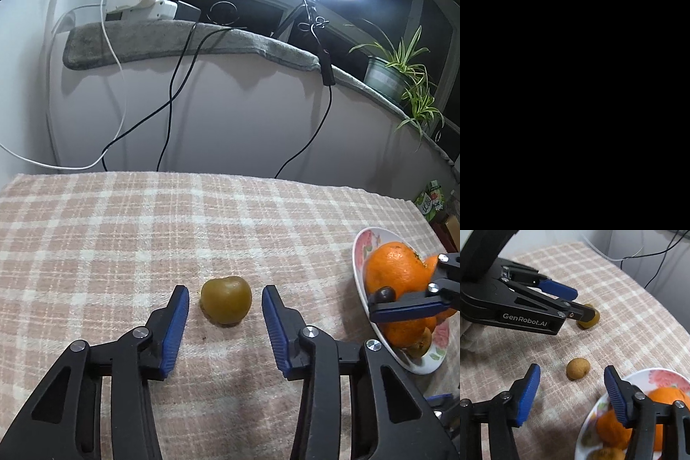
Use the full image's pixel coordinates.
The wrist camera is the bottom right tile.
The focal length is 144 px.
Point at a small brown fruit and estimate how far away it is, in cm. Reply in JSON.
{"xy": [578, 369], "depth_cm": 15.3}
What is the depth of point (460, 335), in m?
0.117
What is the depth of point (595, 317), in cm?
19.4
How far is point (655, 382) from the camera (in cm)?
14.1
